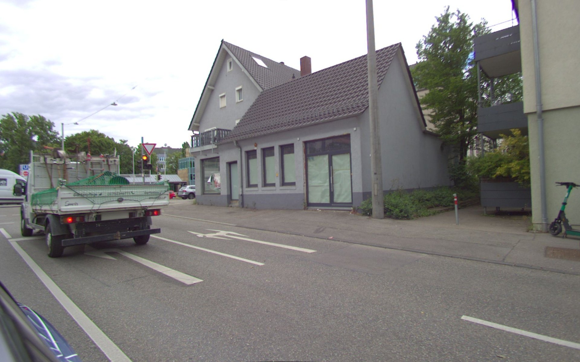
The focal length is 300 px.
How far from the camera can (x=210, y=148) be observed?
57.2ft

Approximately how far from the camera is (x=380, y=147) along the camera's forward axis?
10.2 metres

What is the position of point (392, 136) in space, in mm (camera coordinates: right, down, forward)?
(4655, -1841, 13130)

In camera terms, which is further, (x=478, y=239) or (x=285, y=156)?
(x=285, y=156)

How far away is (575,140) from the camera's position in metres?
7.19

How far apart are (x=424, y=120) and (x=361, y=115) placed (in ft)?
21.3

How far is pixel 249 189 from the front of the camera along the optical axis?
15.7 metres

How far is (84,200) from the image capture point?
5.76 m

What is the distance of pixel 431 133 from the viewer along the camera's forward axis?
1676 cm

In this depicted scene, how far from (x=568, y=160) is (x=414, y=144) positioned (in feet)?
25.8

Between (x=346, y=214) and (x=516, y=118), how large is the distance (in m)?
7.51

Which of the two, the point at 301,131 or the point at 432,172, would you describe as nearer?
the point at 301,131

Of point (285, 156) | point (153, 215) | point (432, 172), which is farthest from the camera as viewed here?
point (432, 172)

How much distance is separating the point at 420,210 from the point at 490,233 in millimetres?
3898

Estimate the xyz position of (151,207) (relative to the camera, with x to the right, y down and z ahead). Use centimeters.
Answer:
(-296, 60, 667)

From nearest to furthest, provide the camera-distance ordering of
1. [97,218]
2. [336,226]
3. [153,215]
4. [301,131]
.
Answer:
1. [97,218]
2. [153,215]
3. [336,226]
4. [301,131]

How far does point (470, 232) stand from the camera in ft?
26.6

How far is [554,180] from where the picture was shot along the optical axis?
7.45m

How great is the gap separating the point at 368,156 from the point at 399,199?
1.96 m

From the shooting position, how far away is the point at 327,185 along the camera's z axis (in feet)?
40.8

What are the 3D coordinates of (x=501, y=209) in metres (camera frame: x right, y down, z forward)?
(10.44, 1.41, 14.53)

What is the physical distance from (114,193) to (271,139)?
8673mm
